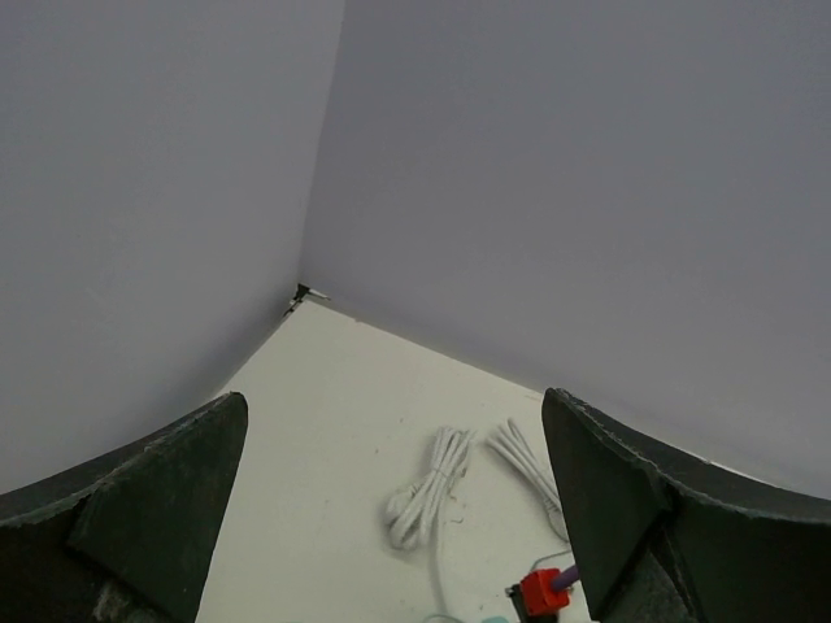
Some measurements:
What's the lateral misalignment of the red connector at column 539, row 595 relative to the jaws, in cm? Answer in JSON. Count right as positive.
=> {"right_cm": 6.8}
Depth to the red connector at column 539, row 595, please. Give it in cm. Answer in JSON.
=> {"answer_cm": 26.0}
